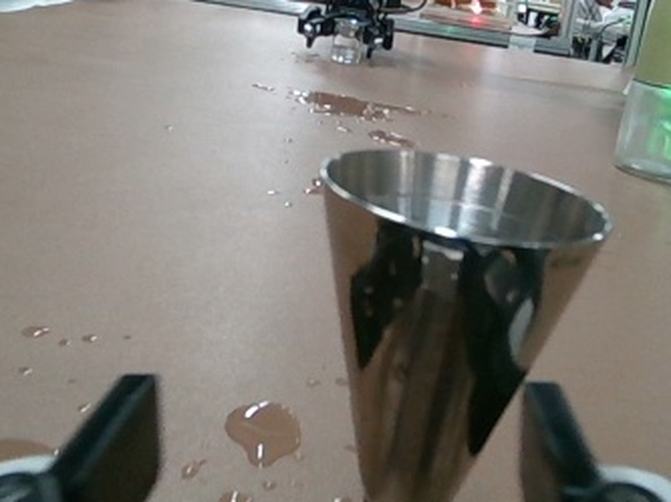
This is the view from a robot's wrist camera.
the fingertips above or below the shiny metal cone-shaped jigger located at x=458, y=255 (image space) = below
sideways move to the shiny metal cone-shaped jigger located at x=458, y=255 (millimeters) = right: 20
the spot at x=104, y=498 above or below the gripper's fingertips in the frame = below
